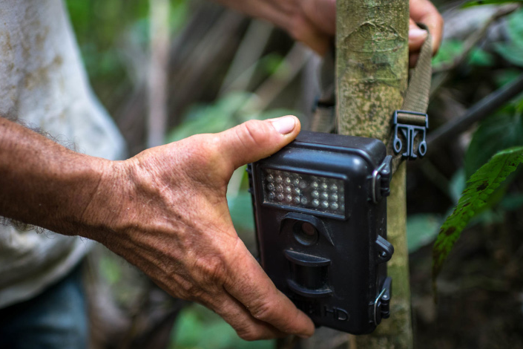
The straight-line distance between the spot at (331, 222) and the strap buckle at pixel (409, 134) is 9 cm.
A string stretched from the spot at (246, 277) to the black camera housing at pixel (326, 228) would measure 7 cm.
By my estimate, the black camera housing at pixel (326, 228) is 39 cm from the camera.
The distance between the camera and the strap buckle at pixel (409, 134) comes out to 40 cm.
The distance between the camera and the spot at (306, 327) comes out to 44 cm.
The z-distance from the camera to the spot at (369, 127) is 41 cm.
